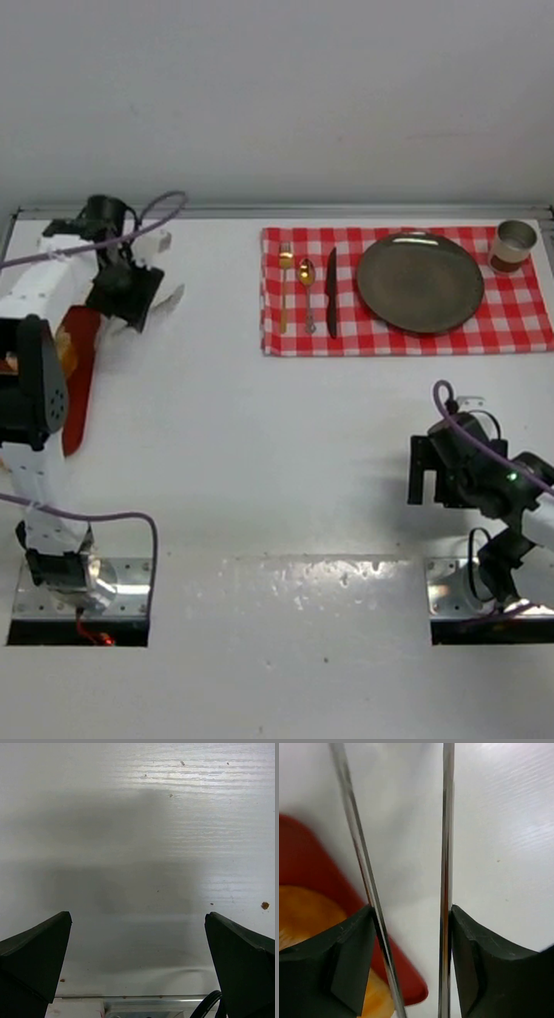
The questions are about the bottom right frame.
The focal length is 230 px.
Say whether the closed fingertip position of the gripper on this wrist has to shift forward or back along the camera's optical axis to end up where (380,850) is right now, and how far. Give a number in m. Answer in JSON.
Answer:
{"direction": "forward", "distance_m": 0.072}

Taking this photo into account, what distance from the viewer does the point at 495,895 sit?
0.242 m

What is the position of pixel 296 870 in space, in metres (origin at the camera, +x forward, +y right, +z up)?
(0.236, -0.124, 0.010)

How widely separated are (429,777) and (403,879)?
0.103 m

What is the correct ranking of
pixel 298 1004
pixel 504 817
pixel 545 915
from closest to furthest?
pixel 298 1004 → pixel 504 817 → pixel 545 915

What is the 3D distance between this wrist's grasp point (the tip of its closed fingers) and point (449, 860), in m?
0.091

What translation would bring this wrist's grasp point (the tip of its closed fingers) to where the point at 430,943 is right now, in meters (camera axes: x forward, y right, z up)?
(0.136, 0.021, -0.062)

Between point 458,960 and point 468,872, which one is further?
point 468,872

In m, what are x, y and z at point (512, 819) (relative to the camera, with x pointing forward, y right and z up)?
(0.199, 0.087, 0.054)

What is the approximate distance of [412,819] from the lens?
20.5 cm

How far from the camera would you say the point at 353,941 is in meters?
0.101

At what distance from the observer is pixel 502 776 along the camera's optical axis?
18.1cm

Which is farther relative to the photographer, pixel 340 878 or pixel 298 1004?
pixel 340 878

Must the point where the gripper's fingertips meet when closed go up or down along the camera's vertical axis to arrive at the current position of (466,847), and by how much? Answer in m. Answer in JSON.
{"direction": "up", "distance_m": 0.050}

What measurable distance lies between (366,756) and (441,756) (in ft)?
0.197

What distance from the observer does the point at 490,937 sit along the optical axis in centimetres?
8.7

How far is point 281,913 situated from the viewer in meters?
0.210

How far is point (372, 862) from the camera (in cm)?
22.9

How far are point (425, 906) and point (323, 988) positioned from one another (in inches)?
7.42

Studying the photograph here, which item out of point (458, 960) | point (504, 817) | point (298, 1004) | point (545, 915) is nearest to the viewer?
point (298, 1004)

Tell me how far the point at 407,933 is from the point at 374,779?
6.90 inches

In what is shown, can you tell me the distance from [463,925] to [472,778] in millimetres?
134

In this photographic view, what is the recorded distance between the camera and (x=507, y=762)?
0.576 feet

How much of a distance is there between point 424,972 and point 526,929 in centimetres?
14.9

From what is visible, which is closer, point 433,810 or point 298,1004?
point 298,1004

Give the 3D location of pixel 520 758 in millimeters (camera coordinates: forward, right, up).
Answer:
(173, 82, 96)

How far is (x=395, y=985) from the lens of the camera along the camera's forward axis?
1.073 feet
